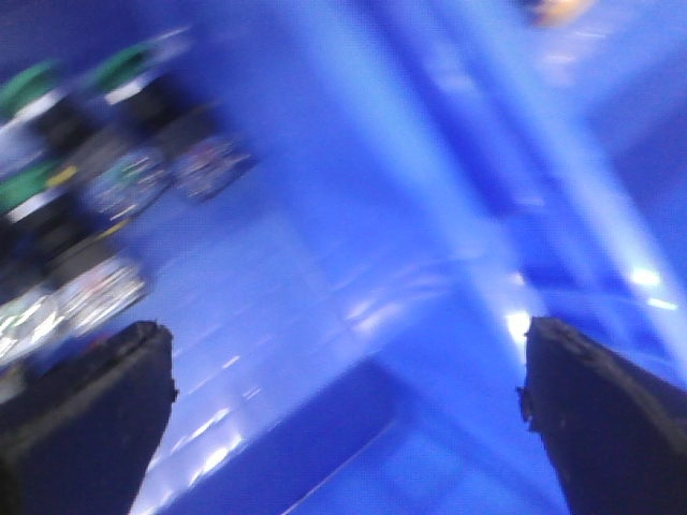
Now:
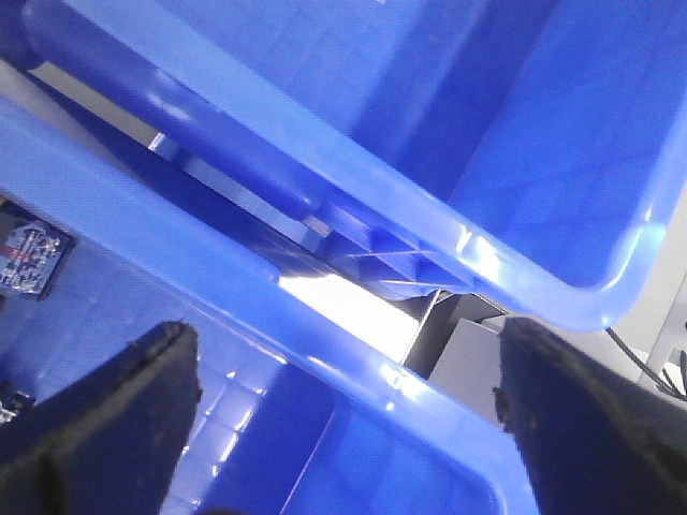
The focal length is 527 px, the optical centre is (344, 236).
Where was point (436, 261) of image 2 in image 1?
[603, 315]
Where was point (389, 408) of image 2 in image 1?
hidden
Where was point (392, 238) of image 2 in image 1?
[551, 283]
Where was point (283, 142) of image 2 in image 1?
[553, 145]
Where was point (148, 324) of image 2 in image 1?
[267, 273]
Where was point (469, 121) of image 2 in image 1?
hidden
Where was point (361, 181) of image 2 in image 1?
[599, 207]
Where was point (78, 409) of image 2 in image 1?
on the gripper
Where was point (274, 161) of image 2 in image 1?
[518, 162]
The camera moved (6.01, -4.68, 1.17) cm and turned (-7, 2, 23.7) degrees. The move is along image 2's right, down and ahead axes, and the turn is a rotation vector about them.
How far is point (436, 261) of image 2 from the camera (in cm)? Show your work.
In image 1: (603, 315)
Lens distortion: small
With the camera's turn undone = (603, 315) rotated by (7, -2, -23.7) degrees = (578, 146)
Disparity in x = 578 − 436 = 142 px
Pixels from centre = 578 − 344 = 234 px
Depth = (focal length × move right − pixels from centre × move ahead) ÷ disparity = (527 × 6.01 − 234 × 1.17) ÷ 142 = (3167.27 − 273.78) ÷ 142 = 2893.49 ÷ 142 = 20.4 cm
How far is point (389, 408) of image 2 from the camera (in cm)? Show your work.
In image 1: hidden, so can't triangulate
Depth ≈ 16.8 cm
